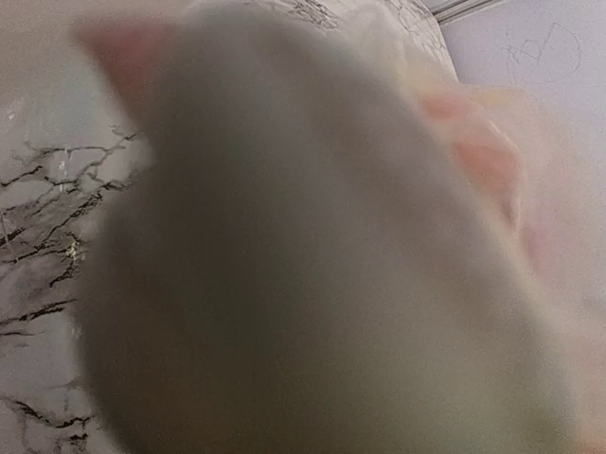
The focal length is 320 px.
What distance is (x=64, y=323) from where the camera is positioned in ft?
0.281

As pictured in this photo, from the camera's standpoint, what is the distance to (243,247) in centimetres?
13.7

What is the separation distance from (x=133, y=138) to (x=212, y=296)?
7.3cm

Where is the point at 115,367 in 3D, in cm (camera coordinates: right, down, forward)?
(-7.1, 4.9, 9.6)

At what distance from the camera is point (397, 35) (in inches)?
12.62

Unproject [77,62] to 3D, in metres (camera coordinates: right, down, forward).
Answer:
(-0.096, -0.070, 0.095)

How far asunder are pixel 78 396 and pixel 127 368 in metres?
0.023

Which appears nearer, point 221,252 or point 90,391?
point 90,391

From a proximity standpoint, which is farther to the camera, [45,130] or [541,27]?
[541,27]

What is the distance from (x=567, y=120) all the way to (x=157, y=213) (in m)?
0.594

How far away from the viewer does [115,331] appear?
9.8 centimetres

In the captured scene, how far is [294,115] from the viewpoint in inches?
7.02

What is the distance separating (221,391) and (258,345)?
0.025 meters

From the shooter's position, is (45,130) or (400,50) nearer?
(45,130)

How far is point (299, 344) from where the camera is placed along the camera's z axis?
0.132 metres

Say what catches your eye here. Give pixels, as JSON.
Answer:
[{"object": "cabbage", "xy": [312, 236]}]

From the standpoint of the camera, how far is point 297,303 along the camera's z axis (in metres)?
0.139

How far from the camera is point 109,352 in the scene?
0.095 meters
